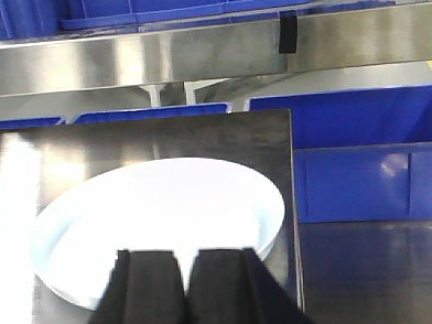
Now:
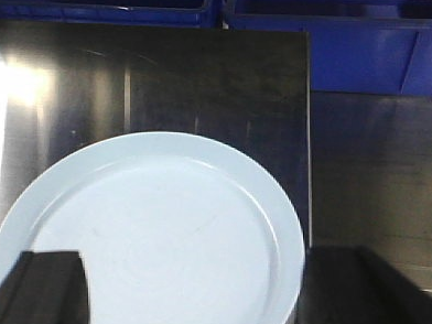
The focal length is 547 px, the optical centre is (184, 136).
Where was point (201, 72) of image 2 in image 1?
[202, 138]
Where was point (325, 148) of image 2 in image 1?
[344, 268]
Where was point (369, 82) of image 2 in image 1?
[377, 206]
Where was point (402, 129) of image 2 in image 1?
[417, 247]
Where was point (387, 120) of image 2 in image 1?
[401, 240]
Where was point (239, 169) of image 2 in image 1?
[231, 179]
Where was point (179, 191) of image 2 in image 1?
[182, 201]
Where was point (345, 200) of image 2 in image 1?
[369, 312]
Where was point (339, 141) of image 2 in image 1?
[357, 261]
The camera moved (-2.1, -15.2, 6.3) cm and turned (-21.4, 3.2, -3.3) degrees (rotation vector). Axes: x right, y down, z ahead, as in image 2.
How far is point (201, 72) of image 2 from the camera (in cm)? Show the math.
Match in image 1: (202, 138)
Lens distortion: small
Without the rotation = (202, 138) rotated by (21.4, -3.2, 3.3) degrees = (177, -76)
Disparity in y = -76 - 72 = -148 px
Pixels from centre = -76 - 136 = -212 px
Depth = (focal length * move down - pixels from centre * move ahead) / disparity = (547 * (-15.2) - (-212) * 6.3) / (-148) = (-8314.4 - (-1335.6)) / (-148) = -6978.8 / (-148) = 47.2 cm
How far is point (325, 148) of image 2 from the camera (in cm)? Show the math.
Match in image 1: (344, 268)
Lens distortion: small
Without the rotation = (344, 268) rotated by (21.4, -3.2, 3.3) degrees = (306, 68)
Disparity in y = 68 - 148 = -80 px
Pixels from centre = 68 - 136 = -68 px
Depth = (focal length * move down - pixels from centre * move ahead) / disparity = (547 * (-15.2) - (-68) * 6.3) / (-80) = (-8314.4 - (-428.4)) / (-80) = -7886 / (-80) = 98.6 cm
